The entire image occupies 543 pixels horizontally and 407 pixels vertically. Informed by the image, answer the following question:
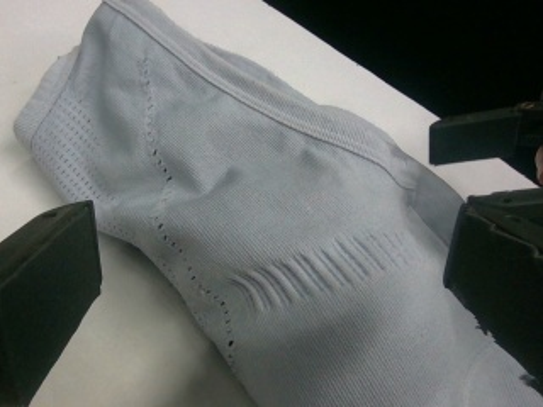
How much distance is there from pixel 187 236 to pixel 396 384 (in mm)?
84

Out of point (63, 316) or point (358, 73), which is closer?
point (63, 316)

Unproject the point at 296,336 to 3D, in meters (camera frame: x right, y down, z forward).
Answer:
(0.007, 0.040, 0.111)

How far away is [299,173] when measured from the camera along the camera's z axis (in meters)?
0.149

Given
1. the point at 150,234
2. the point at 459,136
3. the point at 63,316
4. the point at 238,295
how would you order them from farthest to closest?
the point at 459,136, the point at 150,234, the point at 238,295, the point at 63,316

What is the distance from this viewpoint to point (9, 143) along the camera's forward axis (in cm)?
18.5

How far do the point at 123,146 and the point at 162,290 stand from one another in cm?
6.8

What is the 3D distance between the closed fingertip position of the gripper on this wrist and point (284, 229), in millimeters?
7

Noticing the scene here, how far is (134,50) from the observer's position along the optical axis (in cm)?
16.3

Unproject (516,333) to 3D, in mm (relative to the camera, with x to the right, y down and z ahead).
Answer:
(44, 24, 71)

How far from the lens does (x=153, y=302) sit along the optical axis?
162 mm

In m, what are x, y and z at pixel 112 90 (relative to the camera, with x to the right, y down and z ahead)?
(-0.073, -0.052, 0.163)

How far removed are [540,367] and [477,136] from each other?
0.161m

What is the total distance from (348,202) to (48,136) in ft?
0.460

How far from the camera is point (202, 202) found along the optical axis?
144 millimetres

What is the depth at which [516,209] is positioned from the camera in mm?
123

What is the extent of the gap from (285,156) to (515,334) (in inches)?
3.95

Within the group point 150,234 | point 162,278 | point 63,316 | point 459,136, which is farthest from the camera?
point 459,136

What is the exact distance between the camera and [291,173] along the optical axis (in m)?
0.149

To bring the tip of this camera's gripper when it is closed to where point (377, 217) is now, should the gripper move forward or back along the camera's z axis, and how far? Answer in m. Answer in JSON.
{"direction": "forward", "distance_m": 0.031}

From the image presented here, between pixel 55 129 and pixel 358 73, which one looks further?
pixel 358 73

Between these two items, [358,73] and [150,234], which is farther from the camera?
[358,73]

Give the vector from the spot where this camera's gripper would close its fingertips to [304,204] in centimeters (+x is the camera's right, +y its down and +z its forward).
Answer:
(1.2, -0.7, 1.1)

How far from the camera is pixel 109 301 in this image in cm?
15.5

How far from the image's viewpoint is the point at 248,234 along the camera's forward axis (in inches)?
4.70

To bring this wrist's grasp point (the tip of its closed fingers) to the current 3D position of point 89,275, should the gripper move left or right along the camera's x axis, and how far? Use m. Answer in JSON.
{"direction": "left", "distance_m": 0.039}
